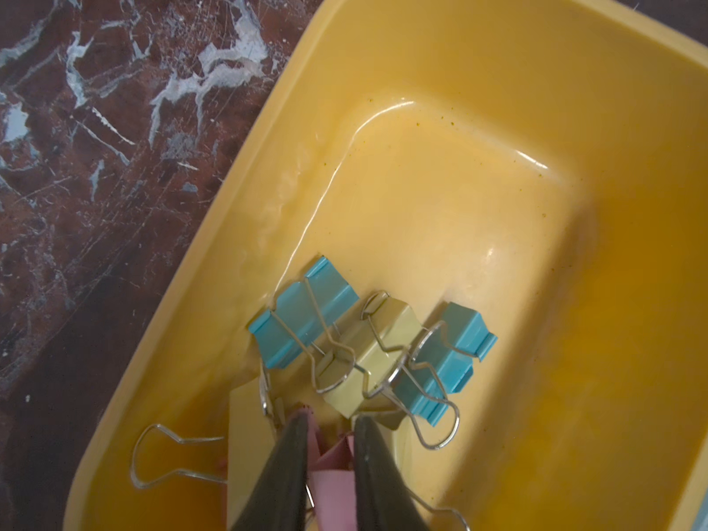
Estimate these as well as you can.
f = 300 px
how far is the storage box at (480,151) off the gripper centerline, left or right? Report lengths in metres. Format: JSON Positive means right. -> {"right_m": 0.080}
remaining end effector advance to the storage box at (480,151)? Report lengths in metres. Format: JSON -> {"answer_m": 0.103}
